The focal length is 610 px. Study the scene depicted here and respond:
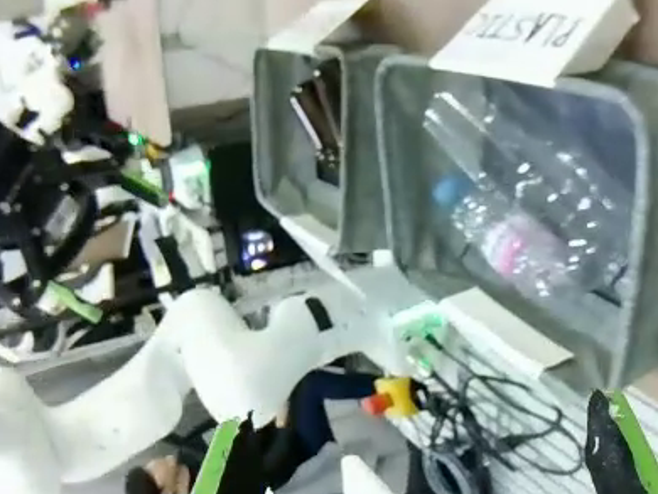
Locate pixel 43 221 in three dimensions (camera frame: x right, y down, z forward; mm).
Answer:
(-197, -19, 392)

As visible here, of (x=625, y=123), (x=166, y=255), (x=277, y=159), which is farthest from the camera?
(x=166, y=255)

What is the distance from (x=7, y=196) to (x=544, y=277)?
1.388ft

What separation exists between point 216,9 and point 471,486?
1.594 m

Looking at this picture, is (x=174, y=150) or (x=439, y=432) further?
(x=174, y=150)

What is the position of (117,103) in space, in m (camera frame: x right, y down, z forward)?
(-0.833, -0.560, 2.273)

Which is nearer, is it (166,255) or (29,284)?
(29,284)

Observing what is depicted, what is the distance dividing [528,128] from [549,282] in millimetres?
131

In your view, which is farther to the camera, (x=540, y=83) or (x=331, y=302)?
(x=331, y=302)

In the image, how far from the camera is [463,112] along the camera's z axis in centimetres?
51.3

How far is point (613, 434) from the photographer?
0.117m

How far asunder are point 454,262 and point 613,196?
216 millimetres

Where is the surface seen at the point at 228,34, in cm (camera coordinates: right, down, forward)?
(-33.8, -69.4, 192.2)

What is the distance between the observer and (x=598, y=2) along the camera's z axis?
35.8 centimetres

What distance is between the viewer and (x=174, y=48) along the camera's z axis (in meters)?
1.777

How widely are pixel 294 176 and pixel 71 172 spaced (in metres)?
0.510

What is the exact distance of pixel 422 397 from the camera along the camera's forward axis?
1.029 m

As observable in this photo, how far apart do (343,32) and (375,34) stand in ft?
0.139

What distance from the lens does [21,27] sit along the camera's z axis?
468.1cm

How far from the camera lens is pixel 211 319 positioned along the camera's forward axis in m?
0.843

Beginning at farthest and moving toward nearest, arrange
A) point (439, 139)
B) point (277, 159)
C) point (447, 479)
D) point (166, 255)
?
1. point (166, 255)
2. point (447, 479)
3. point (277, 159)
4. point (439, 139)

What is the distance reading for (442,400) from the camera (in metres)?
0.980

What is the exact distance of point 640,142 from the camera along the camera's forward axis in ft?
0.993
